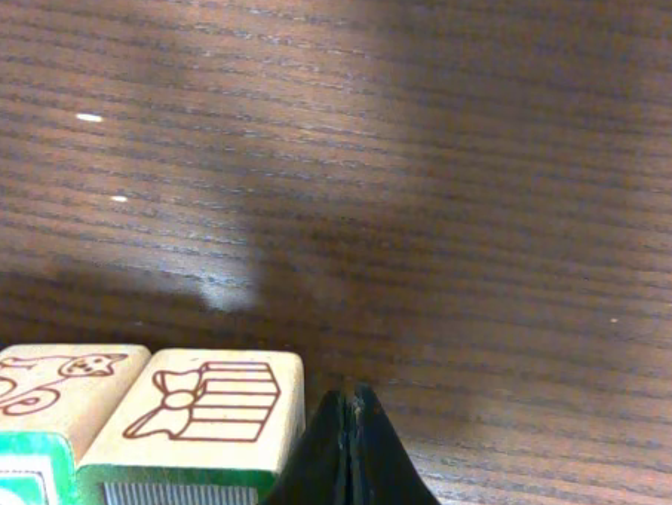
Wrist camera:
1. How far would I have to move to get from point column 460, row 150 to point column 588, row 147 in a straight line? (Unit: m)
0.026
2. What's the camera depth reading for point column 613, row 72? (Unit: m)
0.096
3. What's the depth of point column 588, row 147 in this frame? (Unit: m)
0.097
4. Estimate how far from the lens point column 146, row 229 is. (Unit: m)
0.101
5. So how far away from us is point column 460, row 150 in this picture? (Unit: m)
0.098
